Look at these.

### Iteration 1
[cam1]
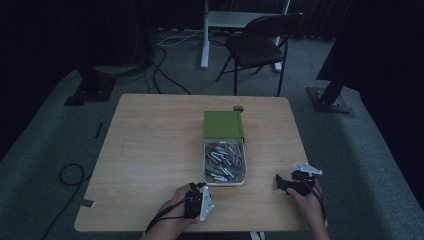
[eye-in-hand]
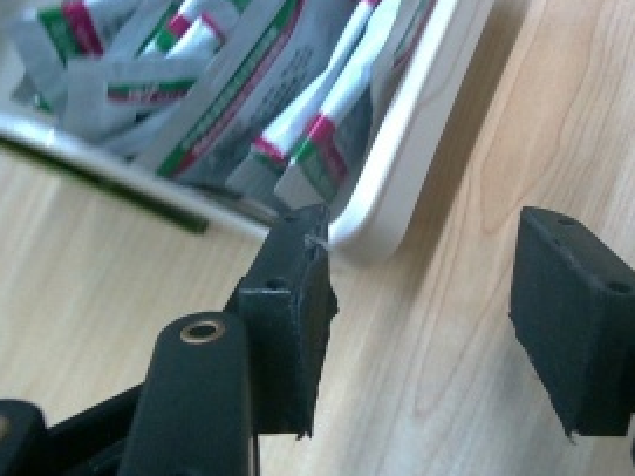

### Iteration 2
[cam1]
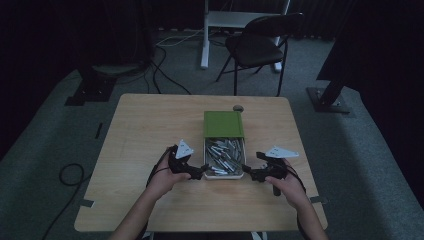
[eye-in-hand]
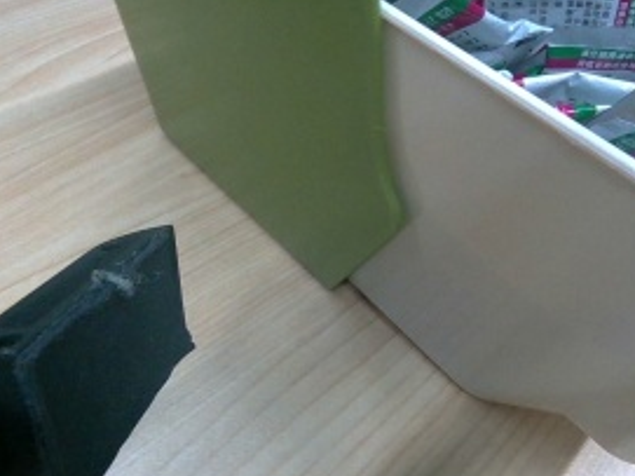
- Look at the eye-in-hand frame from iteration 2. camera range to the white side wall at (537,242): 8.6 cm
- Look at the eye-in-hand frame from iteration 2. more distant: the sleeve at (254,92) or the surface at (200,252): The surface at (200,252)
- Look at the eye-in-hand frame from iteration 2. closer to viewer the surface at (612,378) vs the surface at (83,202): The surface at (612,378)
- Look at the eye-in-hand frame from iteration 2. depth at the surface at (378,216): 13.3 cm
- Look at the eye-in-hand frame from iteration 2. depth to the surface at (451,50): 8.0 cm
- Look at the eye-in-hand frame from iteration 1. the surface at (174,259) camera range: 25.6 cm
